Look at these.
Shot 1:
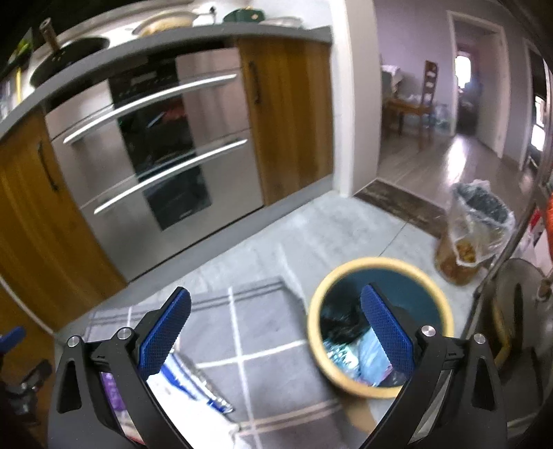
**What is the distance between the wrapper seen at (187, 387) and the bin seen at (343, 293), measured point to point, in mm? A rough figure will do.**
Roughly 320 mm in a straight line.

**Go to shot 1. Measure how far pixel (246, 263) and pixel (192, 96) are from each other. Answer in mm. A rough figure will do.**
My estimate is 579 mm.

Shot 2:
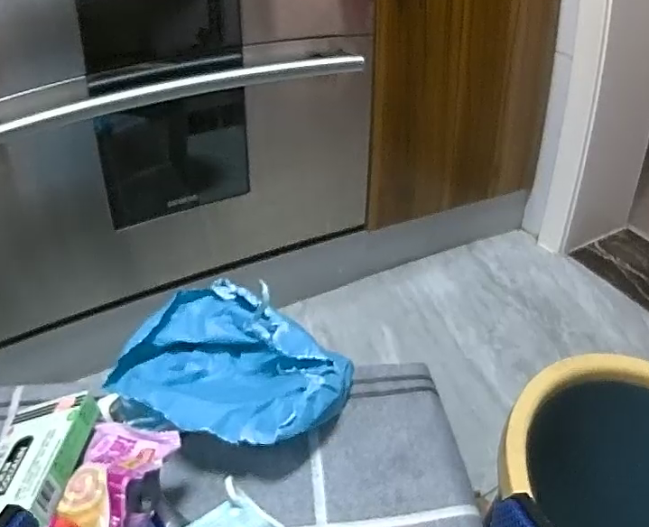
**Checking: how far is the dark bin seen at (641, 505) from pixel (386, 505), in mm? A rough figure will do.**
Roughly 284 mm.

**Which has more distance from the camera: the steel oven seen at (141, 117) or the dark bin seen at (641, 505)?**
The steel oven is the farther one.

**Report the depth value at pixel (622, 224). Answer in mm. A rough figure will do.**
Around 1182 mm.

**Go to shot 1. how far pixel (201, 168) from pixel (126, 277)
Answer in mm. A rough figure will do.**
Around 442 mm.

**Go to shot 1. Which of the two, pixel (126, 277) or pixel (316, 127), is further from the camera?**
Pixel (316, 127) is deeper.

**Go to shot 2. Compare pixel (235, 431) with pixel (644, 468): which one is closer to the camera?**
Pixel (235, 431), by the look of it.

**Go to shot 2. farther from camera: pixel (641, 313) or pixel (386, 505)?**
Pixel (641, 313) is more distant.

